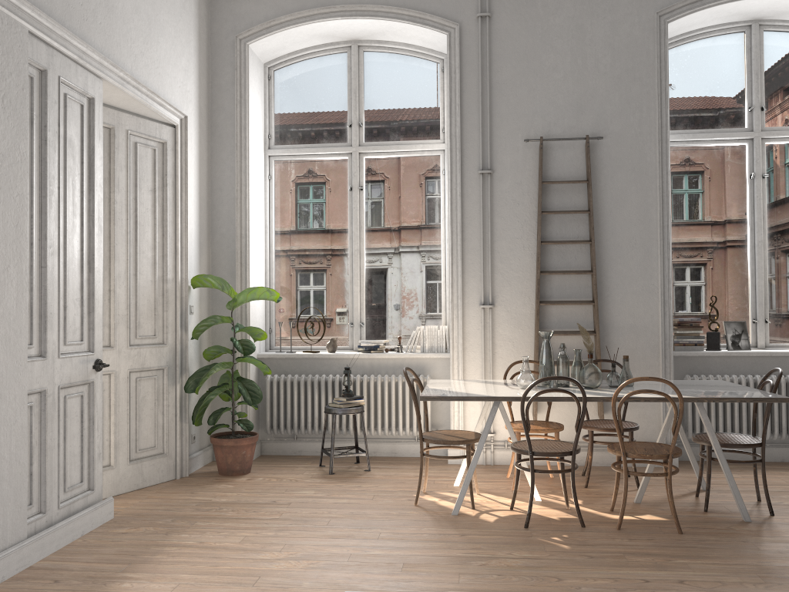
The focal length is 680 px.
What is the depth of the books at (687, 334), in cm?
604.8
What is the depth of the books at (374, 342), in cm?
634.3
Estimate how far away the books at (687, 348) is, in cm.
603.7
